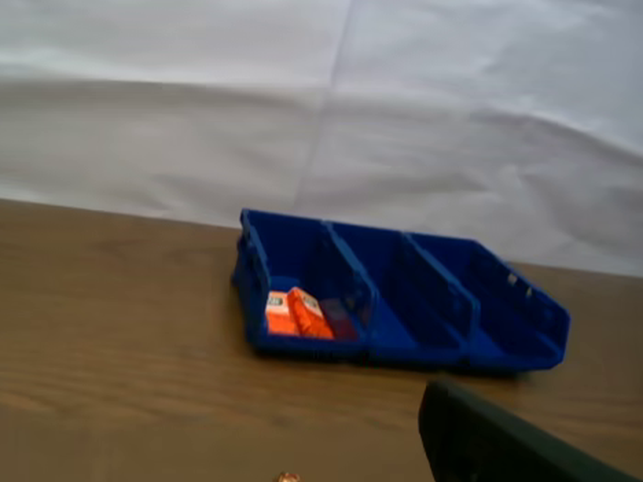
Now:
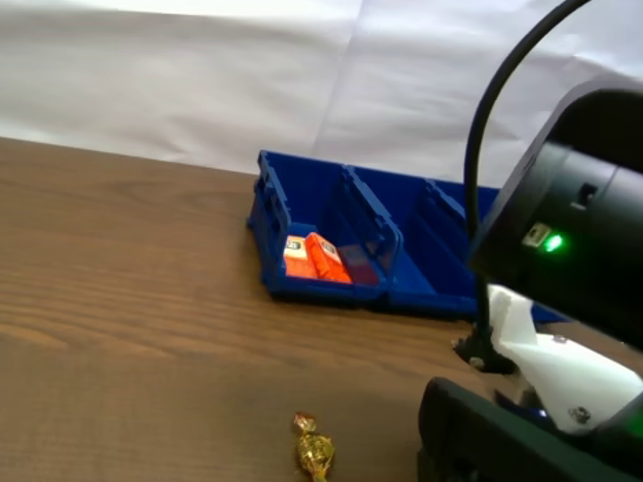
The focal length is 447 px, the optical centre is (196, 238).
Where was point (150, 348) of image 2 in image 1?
[136, 410]
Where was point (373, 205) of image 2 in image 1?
[349, 261]
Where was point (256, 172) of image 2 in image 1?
[239, 228]
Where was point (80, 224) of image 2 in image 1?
[68, 284]
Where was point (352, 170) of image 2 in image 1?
[330, 226]
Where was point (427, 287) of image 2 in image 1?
[408, 339]
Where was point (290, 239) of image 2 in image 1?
[272, 295]
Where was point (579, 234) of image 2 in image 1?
moved
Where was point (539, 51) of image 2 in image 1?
[495, 111]
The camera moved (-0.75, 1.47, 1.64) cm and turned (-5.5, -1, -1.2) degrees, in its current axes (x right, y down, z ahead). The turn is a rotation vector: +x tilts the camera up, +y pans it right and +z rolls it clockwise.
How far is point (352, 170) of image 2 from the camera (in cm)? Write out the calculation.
Same point in image 1: (330, 226)
Lens distortion: small
Corrected for the turn = (330, 226) rotated by (5.5, 1, 1.2) degrees = (340, 186)
Disparity in y = 186 − 170 = 16 px
Pixels from centre = 186 − 238 = -52 px
Depth = (focal length × move down − pixels from centre × move ahead) / disparity = (447 × 1.47 − (-52) × 1.64) / 16 = (657.09 − (-85.28)) / 16 = 742.37 / 16 = 46.4 cm
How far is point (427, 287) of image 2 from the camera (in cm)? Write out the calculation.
Same point in image 1: (408, 339)
Lens distortion: small
Corrected for the turn = (408, 339) rotated by (5.5, 1, 1.2) degrees = (412, 300)
Disparity in x = 412 − 427 = -15 px
Pixels from centre = 412 − 196 = 216 px
Depth = (focal length × move right − pixels from centre × move ahead) / disparity = (447 × (-0.75) − 216 × 1.64) / (-15) = (-335.25 − 354.24) / (-15) = -689.49 / (-15) = 46.0 cm
